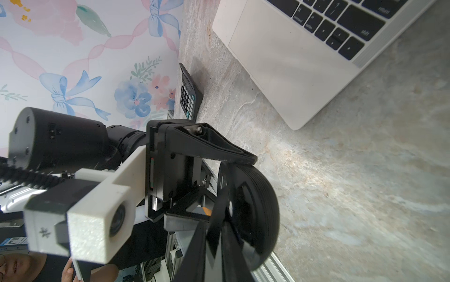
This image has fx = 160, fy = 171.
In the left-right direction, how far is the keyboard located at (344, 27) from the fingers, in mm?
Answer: 141 millimetres right, approximately.
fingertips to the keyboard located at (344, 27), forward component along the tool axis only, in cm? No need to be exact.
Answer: It's 15 centimetres.
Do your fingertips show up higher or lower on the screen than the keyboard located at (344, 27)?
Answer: The fingertips are lower in the 2D image.
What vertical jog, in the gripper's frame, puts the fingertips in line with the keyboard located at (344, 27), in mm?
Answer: It's 114 millimetres up in the gripper's frame.
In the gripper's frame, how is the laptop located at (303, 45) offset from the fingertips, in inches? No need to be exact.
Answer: The gripper should go 5 inches right, 4 inches up and 7 inches forward.
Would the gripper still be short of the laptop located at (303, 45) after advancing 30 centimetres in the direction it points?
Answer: no
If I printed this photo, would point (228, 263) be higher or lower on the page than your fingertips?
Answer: Point (228, 263) is lower in the photo.
